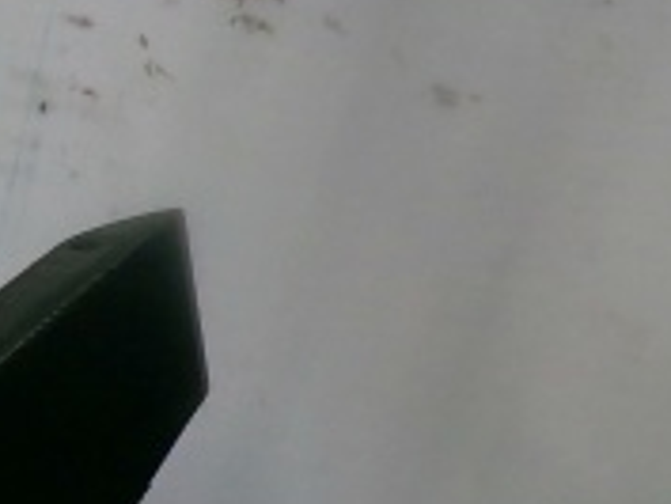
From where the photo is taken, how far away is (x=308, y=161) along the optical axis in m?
0.280

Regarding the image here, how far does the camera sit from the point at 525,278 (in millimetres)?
266

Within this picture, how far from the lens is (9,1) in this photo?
29.9cm

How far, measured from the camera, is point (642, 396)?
10.27 inches

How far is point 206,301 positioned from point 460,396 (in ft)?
0.301

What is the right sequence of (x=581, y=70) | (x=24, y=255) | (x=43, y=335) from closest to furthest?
(x=43, y=335) < (x=581, y=70) < (x=24, y=255)

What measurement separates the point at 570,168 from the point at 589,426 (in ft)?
0.283

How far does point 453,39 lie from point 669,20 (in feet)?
0.230

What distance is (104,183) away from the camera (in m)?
0.298

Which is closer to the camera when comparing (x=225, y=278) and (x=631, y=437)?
(x=631, y=437)

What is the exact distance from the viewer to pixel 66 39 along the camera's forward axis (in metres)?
0.296

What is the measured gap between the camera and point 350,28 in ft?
0.892

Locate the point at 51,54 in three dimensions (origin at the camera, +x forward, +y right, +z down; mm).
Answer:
(298, -93, -67)

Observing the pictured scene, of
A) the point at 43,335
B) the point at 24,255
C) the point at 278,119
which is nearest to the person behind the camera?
the point at 43,335

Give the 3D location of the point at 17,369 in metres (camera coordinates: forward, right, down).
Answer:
(0.070, -0.024, 0.009)

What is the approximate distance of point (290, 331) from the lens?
0.288 metres

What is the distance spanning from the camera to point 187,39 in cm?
28.6

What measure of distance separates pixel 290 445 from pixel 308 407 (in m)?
0.015

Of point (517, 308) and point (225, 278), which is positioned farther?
point (225, 278)

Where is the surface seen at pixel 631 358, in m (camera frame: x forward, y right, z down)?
(0.261, 0.097, 0.035)

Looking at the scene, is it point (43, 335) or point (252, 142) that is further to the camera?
point (252, 142)

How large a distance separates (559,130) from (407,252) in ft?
0.210

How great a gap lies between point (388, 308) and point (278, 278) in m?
0.039
